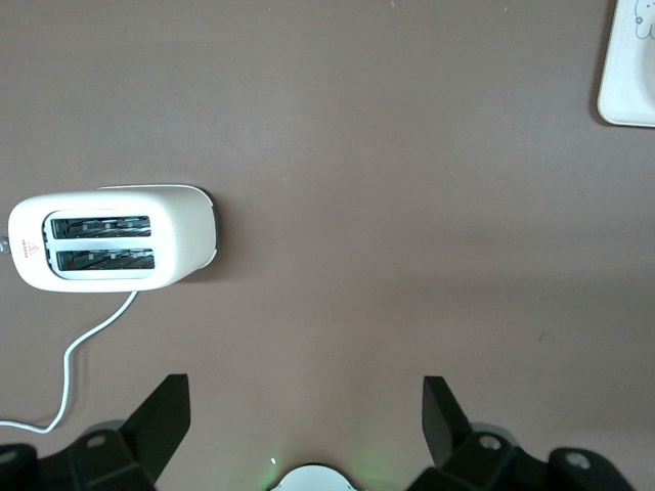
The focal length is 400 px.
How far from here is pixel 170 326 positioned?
0.68 metres

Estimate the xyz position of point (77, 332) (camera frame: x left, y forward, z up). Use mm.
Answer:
(440, 683, -144)

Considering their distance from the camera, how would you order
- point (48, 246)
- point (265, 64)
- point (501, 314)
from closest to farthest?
point (48, 246)
point (265, 64)
point (501, 314)

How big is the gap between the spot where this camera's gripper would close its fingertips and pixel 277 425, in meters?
0.60

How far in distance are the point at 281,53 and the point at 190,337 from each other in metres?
0.48

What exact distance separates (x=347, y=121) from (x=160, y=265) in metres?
0.34

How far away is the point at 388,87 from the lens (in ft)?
1.96

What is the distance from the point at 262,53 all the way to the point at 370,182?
25.3cm

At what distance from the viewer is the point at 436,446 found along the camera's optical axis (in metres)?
0.13

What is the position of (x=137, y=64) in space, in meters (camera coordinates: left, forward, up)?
(0.295, 0.601, 0.283)

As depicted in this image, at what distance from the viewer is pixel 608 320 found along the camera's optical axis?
648 millimetres

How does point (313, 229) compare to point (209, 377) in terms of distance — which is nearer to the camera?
point (313, 229)

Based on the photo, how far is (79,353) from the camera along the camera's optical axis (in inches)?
27.15

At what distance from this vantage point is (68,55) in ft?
1.98

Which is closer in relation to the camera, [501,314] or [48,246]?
[48,246]

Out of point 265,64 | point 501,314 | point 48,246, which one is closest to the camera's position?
point 48,246

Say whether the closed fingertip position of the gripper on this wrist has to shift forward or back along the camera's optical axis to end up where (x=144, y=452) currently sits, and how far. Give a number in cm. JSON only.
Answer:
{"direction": "back", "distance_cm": 4.6}

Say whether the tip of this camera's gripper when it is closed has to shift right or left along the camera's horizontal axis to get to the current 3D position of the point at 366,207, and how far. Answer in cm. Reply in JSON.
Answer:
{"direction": "right", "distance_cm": 6.8}

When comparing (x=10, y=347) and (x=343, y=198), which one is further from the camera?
(x=10, y=347)

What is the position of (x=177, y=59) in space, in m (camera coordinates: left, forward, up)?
(0.233, 0.598, 0.289)

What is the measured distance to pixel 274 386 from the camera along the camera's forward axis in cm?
68.7

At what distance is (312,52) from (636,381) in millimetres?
753

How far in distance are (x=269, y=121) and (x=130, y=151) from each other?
0.23m

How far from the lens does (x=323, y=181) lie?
0.62 m

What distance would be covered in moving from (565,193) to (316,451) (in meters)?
0.60

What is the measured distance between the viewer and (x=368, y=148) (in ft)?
2.01

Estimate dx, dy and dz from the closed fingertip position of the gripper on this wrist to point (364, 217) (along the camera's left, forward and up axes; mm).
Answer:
(-65, 467, 114)
